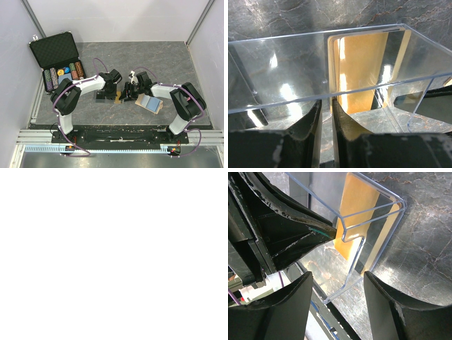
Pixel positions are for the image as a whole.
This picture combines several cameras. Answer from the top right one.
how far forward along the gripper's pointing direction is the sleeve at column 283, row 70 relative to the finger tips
Around 0.6 centimetres to go.
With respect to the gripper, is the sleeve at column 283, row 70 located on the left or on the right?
Should be left.
